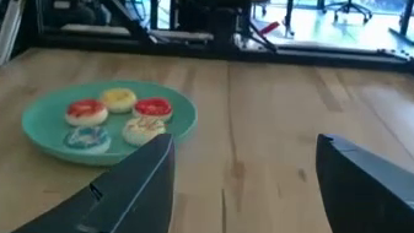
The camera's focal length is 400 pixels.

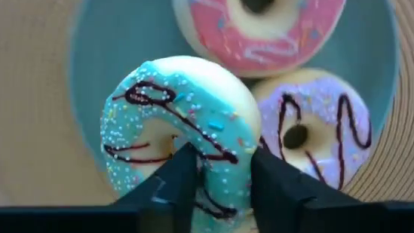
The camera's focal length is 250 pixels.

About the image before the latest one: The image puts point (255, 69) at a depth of 0.719m.
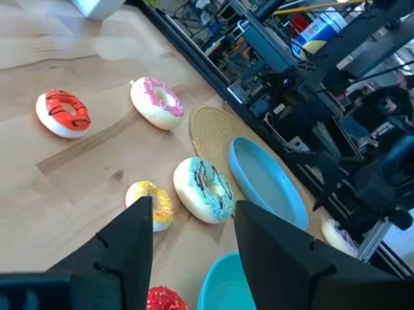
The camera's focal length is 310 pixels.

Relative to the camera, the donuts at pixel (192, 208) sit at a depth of 0.334m.
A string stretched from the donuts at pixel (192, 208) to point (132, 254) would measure 0.270m.
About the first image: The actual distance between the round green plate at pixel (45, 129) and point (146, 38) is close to 0.350m.
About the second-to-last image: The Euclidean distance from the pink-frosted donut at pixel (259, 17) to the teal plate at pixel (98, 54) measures 0.095m.
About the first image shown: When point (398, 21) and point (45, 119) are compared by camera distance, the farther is point (398, 21).
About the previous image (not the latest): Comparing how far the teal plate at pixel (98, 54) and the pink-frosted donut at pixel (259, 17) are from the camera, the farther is the teal plate.
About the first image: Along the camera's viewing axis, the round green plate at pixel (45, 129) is 0.455m out.
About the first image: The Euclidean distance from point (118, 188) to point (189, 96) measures 0.517m.
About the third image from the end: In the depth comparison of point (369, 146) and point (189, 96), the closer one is point (369, 146).
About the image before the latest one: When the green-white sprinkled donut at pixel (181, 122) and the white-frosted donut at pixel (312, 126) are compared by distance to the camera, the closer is the green-white sprinkled donut.
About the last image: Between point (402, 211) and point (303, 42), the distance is 1.025m.
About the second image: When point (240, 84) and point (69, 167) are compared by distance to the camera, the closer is point (240, 84).
